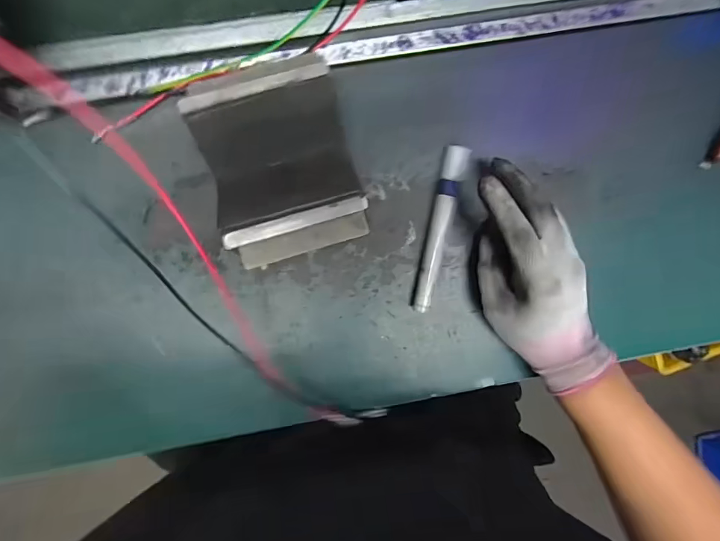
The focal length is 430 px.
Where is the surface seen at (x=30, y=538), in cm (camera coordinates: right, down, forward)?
(-25.9, 21.0, 33.8)

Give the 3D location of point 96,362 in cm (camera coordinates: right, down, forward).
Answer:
(-22.8, 8.0, 37.4)

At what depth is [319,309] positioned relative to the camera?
382 millimetres

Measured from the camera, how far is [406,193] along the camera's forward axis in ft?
1.236

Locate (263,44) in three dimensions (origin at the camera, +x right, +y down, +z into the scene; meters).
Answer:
(-0.078, -0.183, 0.349)

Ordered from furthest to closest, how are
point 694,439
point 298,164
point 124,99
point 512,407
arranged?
point 694,439, point 512,407, point 124,99, point 298,164

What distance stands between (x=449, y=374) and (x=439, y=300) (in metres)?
0.071

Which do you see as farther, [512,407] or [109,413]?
[512,407]

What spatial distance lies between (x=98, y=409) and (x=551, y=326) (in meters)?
0.382

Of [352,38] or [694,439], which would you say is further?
[694,439]

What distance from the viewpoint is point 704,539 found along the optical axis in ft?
1.078

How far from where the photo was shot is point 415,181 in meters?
0.377

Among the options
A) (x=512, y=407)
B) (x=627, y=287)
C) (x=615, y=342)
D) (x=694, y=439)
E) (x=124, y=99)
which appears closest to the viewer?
(x=124, y=99)

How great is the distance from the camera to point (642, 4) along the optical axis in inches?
14.60

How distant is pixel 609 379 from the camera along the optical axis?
1.195ft

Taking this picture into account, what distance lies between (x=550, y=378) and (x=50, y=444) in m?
0.424

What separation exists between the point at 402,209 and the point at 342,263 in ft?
0.231

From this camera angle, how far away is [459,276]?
389mm

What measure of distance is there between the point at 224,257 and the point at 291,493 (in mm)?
204

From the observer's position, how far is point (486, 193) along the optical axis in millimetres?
313

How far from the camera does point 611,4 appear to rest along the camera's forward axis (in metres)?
0.369

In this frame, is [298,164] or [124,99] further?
[124,99]

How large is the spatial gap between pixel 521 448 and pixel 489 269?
23.6 cm
